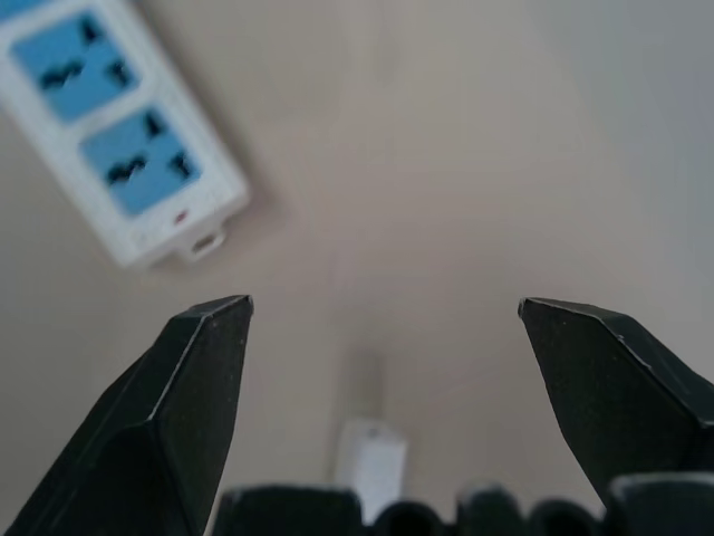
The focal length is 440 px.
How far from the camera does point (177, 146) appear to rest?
186 millimetres

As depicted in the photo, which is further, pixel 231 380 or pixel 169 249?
pixel 169 249

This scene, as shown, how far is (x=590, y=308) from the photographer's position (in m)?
0.083

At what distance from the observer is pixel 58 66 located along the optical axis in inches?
6.92

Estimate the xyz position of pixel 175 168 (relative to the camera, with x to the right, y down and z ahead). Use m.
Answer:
(-0.074, -0.042, 0.184)

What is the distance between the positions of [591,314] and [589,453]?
0.025 meters

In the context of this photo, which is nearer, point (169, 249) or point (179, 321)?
point (179, 321)

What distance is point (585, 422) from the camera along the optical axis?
78 mm

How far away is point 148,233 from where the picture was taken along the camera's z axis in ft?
0.588

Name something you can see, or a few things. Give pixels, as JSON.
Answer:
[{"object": "charger", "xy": [373, 461]}]

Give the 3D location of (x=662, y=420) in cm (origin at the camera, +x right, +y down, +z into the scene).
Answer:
(4.5, 2.2, 6.2)

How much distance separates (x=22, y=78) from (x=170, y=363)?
173mm

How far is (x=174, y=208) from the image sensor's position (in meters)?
0.182

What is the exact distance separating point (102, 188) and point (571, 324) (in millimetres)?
174

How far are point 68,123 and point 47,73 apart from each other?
2.2cm

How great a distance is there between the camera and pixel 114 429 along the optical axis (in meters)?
0.058

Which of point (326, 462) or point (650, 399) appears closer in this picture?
point (650, 399)

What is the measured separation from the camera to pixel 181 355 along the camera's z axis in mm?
68
